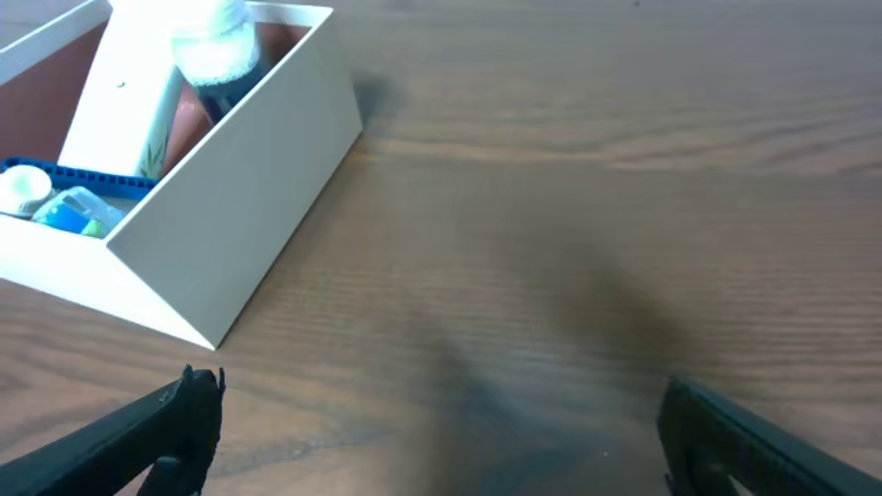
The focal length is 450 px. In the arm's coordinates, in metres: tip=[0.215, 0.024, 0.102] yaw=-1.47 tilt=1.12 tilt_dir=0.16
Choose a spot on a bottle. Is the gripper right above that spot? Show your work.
Bottle: at (215, 43)
Spot straight below the gripper: below the picture
Offset right in the picture ≈ -0.115 m
Offset up in the picture ≈ 0.188 m
Picture right, in the arm's axes = (cos(yaw), sin(yaw)) = (cos(-1.47), sin(-1.47)) = (0.101, -0.995)
Picture up, in the arm's axes = (-sin(yaw), cos(yaw)) = (0.995, 0.101)
Move = offset right × picture right + offset up × picture up = -0.115 × (0.101, -0.995) + 0.188 × (0.995, 0.101) = (0.175, 0.133) m
Goal = tip + move = (0.215, 0.024) + (0.175, 0.133) = (0.390, 0.157) m
Distance to move = √(0.175² + 0.133²) = 0.220 m
Lined up (within 0.02 m)? 0.220 ≥ 0.02, so no
